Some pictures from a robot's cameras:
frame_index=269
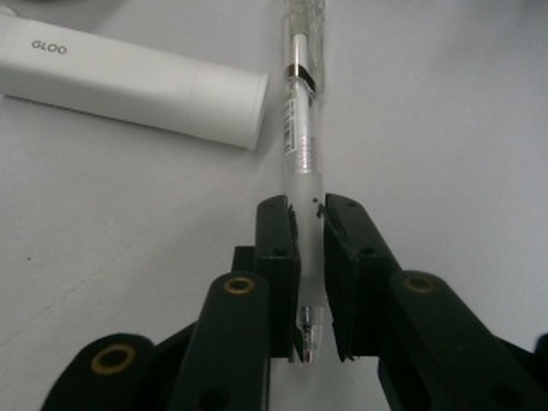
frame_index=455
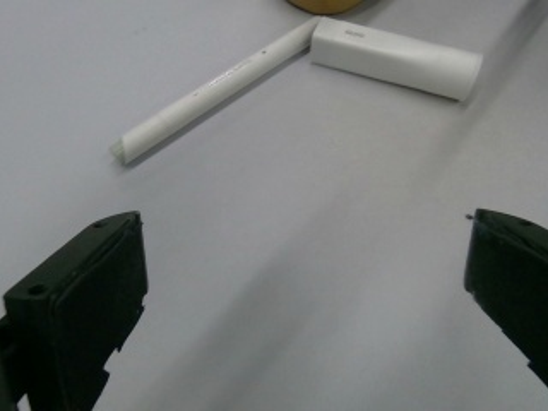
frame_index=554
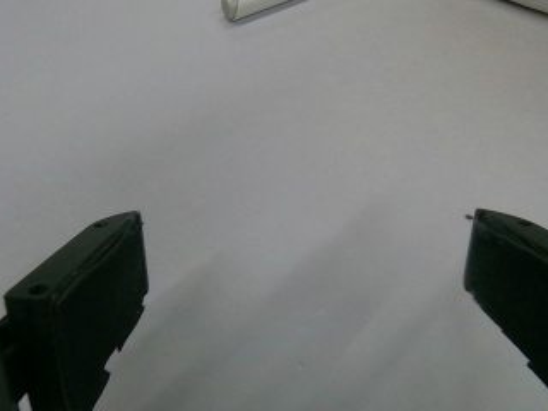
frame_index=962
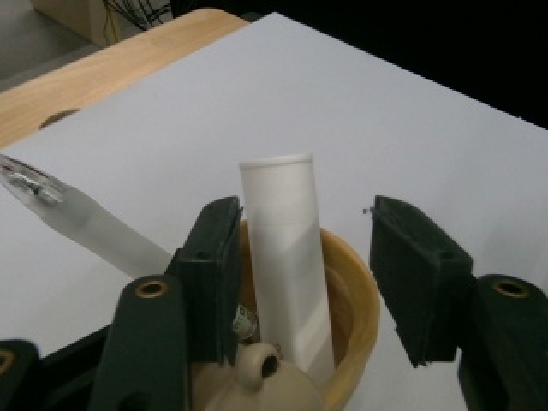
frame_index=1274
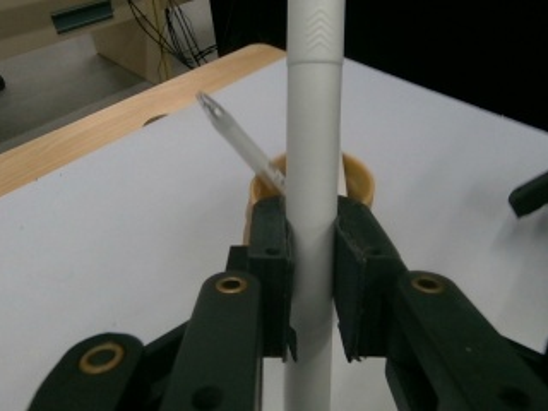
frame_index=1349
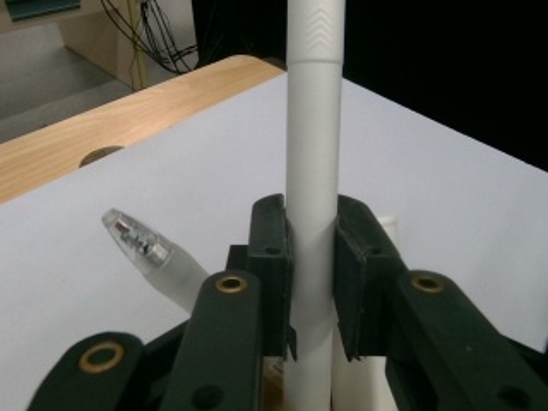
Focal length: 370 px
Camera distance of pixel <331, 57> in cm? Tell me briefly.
8.6cm from the camera.
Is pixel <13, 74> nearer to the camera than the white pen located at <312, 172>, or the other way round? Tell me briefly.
The white pen located at <312, 172> is nearer.
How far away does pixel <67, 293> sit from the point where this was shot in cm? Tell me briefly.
I'd say 20.2cm.
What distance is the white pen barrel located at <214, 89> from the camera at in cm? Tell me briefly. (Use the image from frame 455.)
The camera is 19.5cm from the white pen barrel located at <214, 89>.
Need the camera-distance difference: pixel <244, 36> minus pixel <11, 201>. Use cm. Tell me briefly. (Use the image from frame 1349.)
The gap is 99.1cm.
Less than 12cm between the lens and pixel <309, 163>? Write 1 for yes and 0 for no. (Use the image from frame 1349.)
1
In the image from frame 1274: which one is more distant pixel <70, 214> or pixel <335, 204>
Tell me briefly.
Pixel <70, 214> is further.
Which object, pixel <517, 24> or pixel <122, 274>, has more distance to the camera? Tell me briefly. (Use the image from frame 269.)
That would be pixel <517, 24>.
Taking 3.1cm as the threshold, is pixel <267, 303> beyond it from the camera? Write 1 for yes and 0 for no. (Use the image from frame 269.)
1
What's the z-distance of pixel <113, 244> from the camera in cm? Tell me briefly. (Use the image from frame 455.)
7.7cm, roughly.
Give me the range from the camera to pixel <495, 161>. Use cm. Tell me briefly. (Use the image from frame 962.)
The camera is 28.8cm from pixel <495, 161>.
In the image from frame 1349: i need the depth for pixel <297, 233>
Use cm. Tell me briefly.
9.3cm, roughly.
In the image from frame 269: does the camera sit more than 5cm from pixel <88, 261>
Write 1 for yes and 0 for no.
1
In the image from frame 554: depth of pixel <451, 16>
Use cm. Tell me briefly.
The camera is 20.7cm from pixel <451, 16>.
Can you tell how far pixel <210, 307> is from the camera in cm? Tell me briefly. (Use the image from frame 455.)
It's about 15.3cm away.
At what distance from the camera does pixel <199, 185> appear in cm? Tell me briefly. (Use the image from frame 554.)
I'd estimate 14.2cm.
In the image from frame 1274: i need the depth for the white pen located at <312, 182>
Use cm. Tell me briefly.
The white pen located at <312, 182> sits about 9.0cm away.
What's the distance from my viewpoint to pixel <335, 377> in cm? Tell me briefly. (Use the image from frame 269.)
I'd estimate 10.6cm.
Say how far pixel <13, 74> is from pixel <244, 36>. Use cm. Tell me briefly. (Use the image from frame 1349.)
Just about 100.8cm.
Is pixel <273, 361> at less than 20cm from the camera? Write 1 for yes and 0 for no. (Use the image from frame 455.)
1
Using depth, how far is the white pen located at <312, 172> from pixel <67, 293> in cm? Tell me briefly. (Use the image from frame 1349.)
Roughly 17.6cm.
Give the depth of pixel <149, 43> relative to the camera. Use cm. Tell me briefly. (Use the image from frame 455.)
The depth is 23.0cm.
